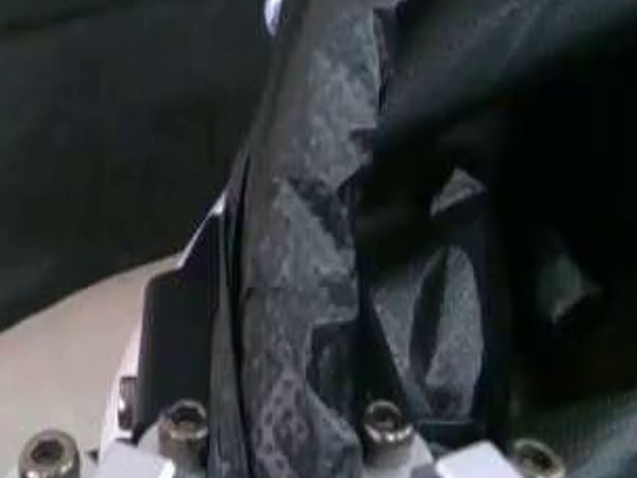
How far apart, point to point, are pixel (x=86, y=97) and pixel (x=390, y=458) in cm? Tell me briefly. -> Somewhere around 25.1 cm.
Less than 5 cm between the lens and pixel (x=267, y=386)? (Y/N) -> N.
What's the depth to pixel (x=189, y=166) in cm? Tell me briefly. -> Close to 36.3 cm.
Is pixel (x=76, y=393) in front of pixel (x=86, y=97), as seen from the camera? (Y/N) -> N.
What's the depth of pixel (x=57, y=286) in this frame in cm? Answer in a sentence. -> The depth is 33.7 cm.
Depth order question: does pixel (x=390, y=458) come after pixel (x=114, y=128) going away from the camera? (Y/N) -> N.
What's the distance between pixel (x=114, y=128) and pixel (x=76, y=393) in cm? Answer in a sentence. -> I get 16.6 cm.
